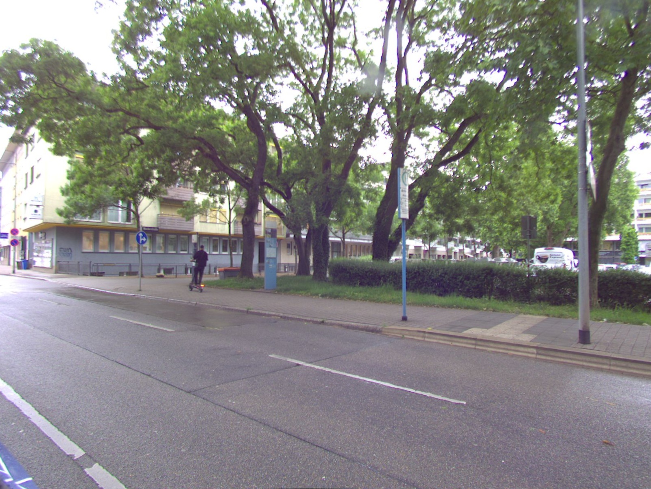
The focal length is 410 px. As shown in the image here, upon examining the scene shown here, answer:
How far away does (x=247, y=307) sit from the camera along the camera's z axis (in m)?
12.3

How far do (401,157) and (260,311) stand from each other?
39.2 feet

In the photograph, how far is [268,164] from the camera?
23390 mm

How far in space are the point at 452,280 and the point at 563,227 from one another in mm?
46210

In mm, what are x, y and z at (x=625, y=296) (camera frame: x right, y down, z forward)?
(8194, 1370, 11380)

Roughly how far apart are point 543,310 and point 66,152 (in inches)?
853

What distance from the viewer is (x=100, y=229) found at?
110 feet

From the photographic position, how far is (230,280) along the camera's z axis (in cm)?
1993

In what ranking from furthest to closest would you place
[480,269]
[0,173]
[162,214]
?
[0,173] > [162,214] > [480,269]

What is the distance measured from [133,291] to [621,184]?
53034 mm

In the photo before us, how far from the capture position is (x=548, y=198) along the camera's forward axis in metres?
24.4

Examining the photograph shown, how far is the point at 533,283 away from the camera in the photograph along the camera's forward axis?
1328 centimetres

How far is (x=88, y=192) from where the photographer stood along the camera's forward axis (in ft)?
76.4

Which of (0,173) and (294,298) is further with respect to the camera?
(0,173)

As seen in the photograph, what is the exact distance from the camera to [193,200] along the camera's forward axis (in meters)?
33.4

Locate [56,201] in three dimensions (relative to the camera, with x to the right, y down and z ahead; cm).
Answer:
(-2065, -324, 3049)

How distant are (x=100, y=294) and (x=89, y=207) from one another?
922 centimetres

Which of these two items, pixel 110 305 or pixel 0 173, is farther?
pixel 0 173

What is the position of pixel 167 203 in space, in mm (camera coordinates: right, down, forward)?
(-14944, -3724, 37965)

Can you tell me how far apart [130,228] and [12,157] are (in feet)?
115

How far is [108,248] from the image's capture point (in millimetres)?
34682

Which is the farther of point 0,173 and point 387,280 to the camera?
point 0,173

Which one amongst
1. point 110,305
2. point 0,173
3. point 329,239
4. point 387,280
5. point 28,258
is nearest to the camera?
point 110,305
